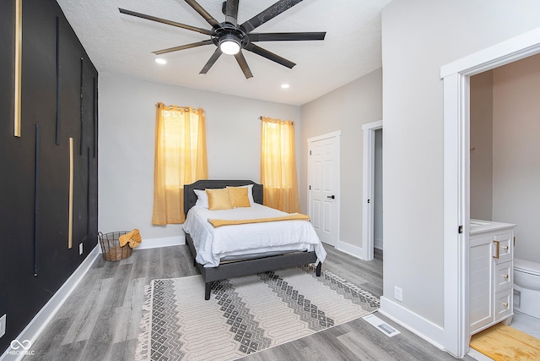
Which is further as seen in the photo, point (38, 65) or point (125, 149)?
point (125, 149)

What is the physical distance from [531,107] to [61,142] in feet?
16.2

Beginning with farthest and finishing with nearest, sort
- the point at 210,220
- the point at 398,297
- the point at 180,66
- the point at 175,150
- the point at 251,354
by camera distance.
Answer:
the point at 175,150 → the point at 180,66 → the point at 210,220 → the point at 398,297 → the point at 251,354

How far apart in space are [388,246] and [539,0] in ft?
6.12

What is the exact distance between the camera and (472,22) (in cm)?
163

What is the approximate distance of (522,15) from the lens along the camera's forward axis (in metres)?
1.40

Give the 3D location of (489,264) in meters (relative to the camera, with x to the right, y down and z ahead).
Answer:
(1.74, 0.66, 1.91)

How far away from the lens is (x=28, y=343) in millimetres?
1707

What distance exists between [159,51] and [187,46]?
37 centimetres

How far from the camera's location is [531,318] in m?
2.17

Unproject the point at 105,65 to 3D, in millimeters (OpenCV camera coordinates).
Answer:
(-2505, -1742, 3658)

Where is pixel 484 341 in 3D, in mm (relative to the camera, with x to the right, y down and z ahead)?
(1644, 1234, 1845)

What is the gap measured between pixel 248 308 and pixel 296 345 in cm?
65

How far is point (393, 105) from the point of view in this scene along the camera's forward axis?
7.09 feet

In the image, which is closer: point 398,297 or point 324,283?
point 398,297

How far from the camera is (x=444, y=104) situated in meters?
1.77

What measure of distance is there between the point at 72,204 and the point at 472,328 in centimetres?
391

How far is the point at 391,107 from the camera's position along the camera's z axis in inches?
85.6

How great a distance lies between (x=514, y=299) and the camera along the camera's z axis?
2.32 m

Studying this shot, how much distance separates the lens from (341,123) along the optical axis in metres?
4.25

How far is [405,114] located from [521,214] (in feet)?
6.55

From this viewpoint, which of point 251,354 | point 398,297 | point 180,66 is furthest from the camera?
point 180,66

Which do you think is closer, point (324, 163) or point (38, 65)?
point (38, 65)
